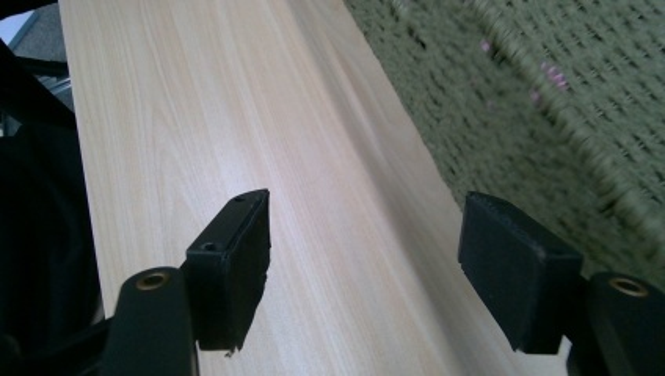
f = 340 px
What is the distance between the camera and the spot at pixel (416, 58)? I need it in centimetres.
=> Approx. 18.1cm.
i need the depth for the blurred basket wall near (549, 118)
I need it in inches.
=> Approx. 3.9in.
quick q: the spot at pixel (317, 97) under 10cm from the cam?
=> No.
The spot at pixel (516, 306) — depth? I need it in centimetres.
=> Approx. 7.4cm.
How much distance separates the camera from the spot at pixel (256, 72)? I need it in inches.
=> Approx. 10.6in.
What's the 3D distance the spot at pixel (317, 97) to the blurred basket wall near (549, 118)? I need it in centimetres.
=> Approx. 17.5cm.
